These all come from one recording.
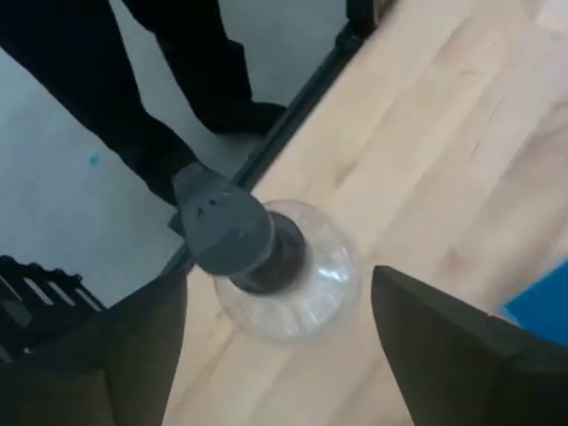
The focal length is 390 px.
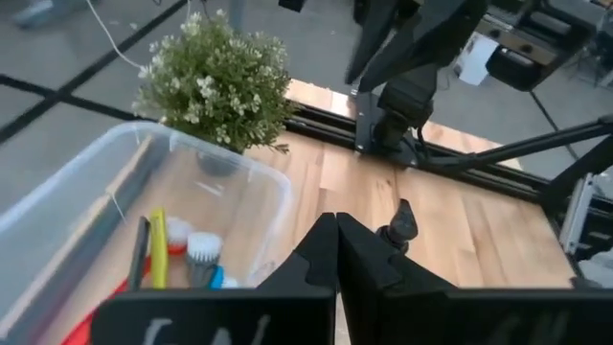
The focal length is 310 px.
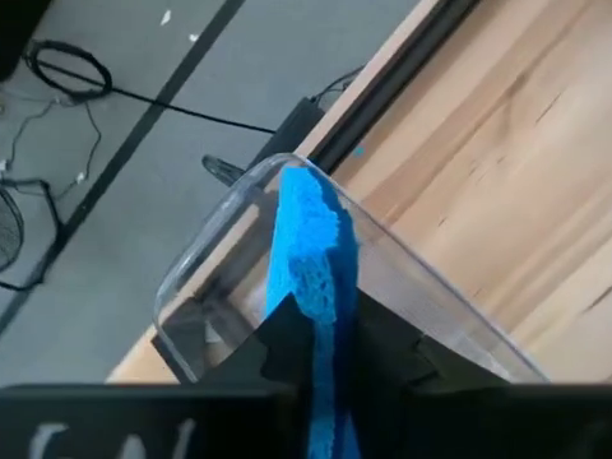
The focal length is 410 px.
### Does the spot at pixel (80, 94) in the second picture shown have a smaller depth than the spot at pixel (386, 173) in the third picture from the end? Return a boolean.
false

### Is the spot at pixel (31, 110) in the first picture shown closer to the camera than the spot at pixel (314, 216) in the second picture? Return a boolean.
false

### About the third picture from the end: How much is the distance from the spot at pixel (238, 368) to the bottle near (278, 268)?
around 19.1 centimetres

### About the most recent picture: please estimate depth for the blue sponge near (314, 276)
around 8.4 centimetres

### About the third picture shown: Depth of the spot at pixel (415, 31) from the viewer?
around 32.6 centimetres

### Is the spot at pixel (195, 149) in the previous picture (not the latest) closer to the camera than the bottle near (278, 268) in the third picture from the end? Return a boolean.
false

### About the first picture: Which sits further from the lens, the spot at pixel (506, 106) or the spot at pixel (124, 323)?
the spot at pixel (506, 106)

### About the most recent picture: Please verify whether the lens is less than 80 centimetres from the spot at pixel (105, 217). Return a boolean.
false

